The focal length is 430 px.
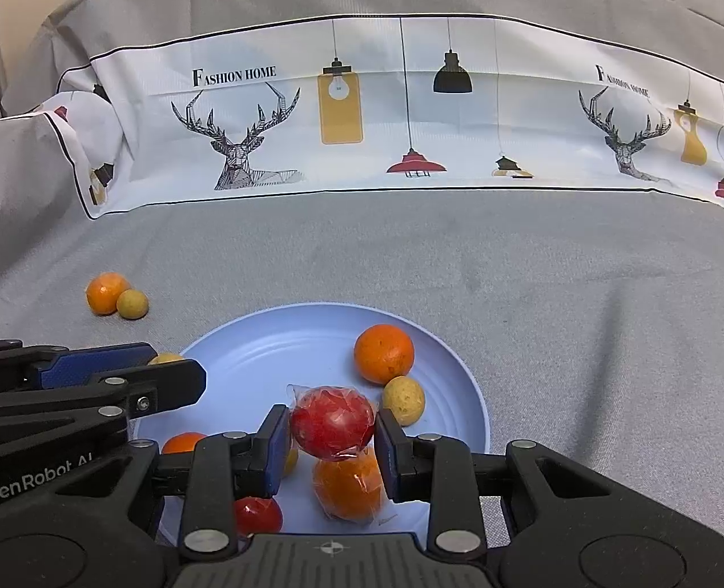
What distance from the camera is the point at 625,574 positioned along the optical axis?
43 mm

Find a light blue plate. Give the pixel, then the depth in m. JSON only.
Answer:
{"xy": [292, 346], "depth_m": 0.298}

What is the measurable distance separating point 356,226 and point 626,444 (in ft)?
1.089

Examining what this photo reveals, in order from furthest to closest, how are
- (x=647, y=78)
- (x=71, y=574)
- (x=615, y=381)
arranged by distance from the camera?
(x=647, y=78) > (x=615, y=381) > (x=71, y=574)

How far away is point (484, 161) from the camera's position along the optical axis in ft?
1.915

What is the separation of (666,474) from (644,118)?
1.969ft

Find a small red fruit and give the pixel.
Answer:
[258,514]

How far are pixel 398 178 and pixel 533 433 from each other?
0.399 meters

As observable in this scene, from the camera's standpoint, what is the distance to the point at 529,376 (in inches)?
10.90

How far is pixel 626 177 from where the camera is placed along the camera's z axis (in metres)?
0.571

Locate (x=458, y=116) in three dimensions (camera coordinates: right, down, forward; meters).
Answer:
(0.146, -0.264, 0.589)

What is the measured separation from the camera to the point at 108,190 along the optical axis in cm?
55.1

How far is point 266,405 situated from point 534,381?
17.9cm

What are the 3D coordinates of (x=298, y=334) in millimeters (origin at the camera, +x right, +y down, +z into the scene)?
(-45, 28, 301)

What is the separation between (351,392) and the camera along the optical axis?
14.4 cm

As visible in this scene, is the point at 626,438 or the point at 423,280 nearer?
the point at 626,438

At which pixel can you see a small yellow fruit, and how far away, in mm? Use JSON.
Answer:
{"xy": [403, 400], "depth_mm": 241}

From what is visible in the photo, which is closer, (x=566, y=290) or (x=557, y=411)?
(x=557, y=411)

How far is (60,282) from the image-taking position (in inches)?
15.12

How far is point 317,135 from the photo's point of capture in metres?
0.604
